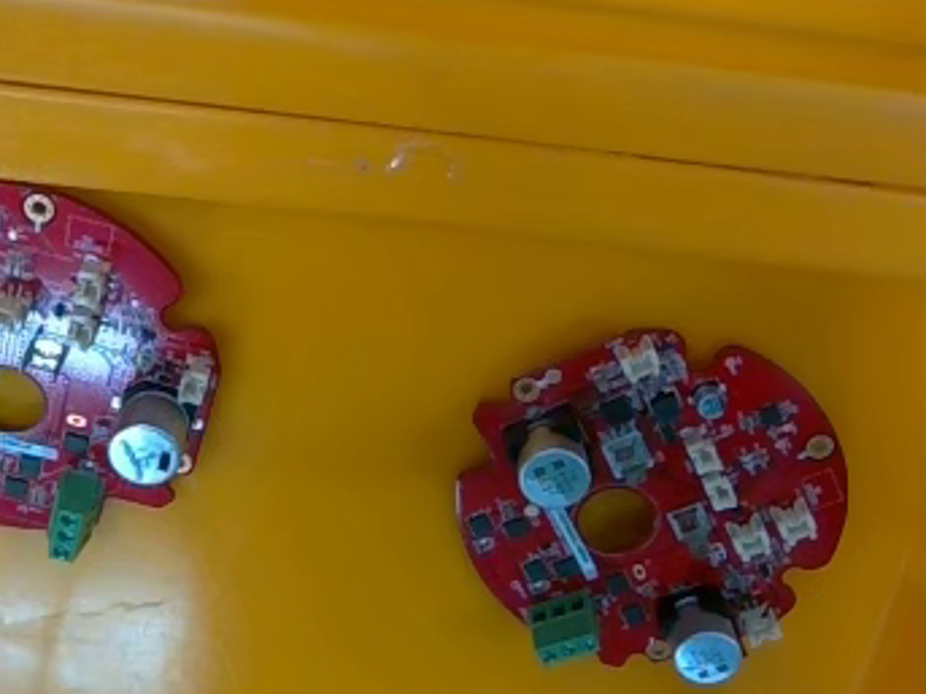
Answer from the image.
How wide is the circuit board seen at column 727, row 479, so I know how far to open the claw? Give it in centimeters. 9.1 centimeters.
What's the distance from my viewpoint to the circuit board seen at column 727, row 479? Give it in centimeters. 24.8 centimeters.
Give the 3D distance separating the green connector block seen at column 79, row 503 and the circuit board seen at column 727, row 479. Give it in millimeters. 152 millimeters.
